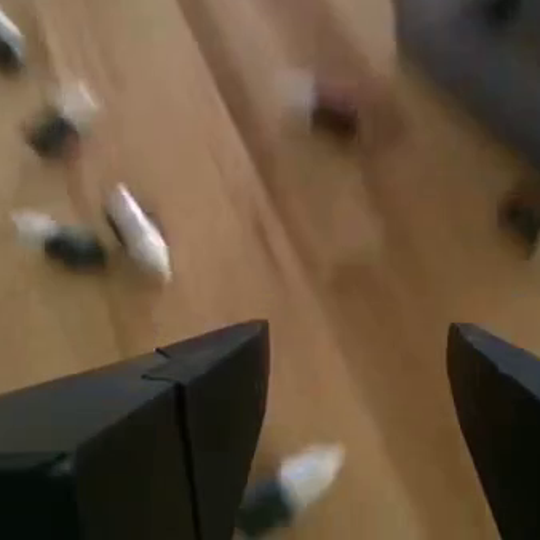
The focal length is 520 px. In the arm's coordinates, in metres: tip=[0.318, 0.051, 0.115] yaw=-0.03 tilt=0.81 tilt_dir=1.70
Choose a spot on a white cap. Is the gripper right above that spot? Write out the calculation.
White cap: at (309, 470)
Where the gripper would land: (387, 419)
Gap right in the picture ≈ -0.034 m
Gap up in the picture ≈ -0.021 m
Picture right, in the arm's axes = (cos(yaw), sin(yaw)) = (cos(-0.03), sin(-0.03)) = (1.000, -0.030)
Picture up, in the arm's axes = (-sin(yaw), cos(yaw)) = (0.030, 1.000)
Move = gap right × picture right + gap up × picture up = -0.034 × (1.000, -0.030) + (-0.021) × (0.030, 1.000) = (-0.035, -0.020) m
Goal = tip + move = (0.318, 0.051) + (-0.035, -0.020) = (0.283, 0.031) m
Length of the move = √((-0.035)² + (-0.020)²) = 0.040 m
Lined up (within 0.02 m)? 0.040 ≥ 0.02, so no
